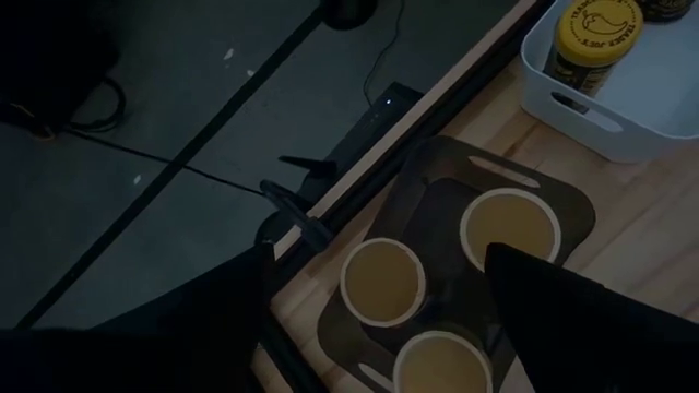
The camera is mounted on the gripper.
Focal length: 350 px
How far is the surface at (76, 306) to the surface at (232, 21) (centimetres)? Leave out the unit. 148
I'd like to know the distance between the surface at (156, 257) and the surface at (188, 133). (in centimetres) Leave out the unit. 56
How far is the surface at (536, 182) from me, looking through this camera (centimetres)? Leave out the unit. 27
